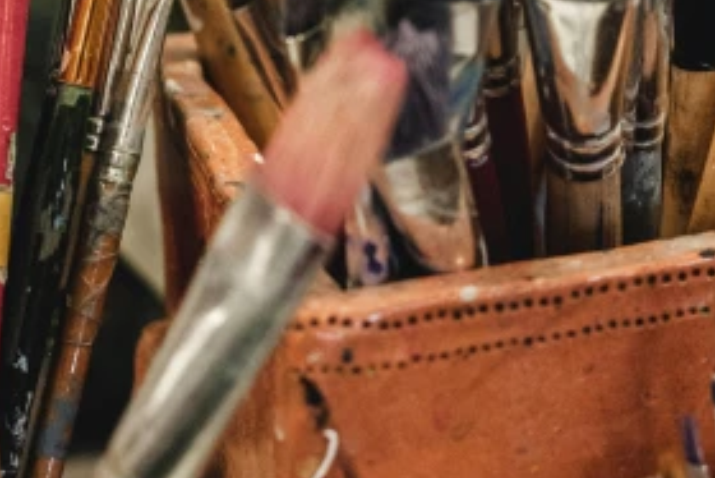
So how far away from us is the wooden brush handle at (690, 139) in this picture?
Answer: 62.6 cm
